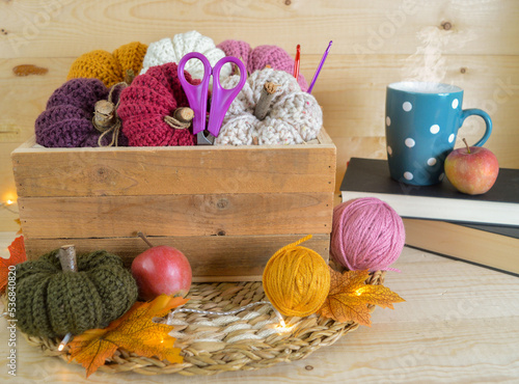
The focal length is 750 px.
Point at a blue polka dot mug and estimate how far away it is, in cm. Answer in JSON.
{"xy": [425, 129], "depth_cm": 87.7}
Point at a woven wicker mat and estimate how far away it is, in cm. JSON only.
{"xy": [229, 334], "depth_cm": 71.5}
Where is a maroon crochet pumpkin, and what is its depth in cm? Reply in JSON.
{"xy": [73, 116], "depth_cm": 75.9}
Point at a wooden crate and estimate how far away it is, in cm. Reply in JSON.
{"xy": [180, 201], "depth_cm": 75.3}
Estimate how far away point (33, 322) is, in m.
0.679
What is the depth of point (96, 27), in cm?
93.9
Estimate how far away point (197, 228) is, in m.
0.768
